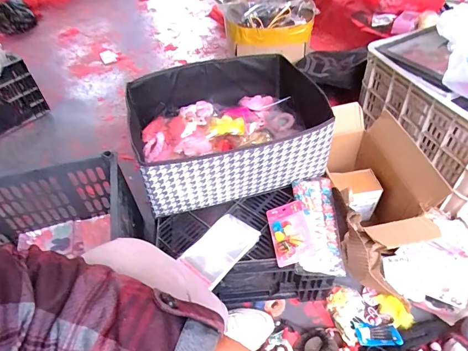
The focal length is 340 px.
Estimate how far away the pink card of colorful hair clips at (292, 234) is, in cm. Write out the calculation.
Endpoints: (283, 205), (297, 262)
True span ≈ 12.2 cm
Apparent span = sqrt((297 - 283)^2 + (262 - 205)^2) = 59 px
Depth = focal length * true span / apparent span = 340 * 12.2 / 59 = 70.3 cm
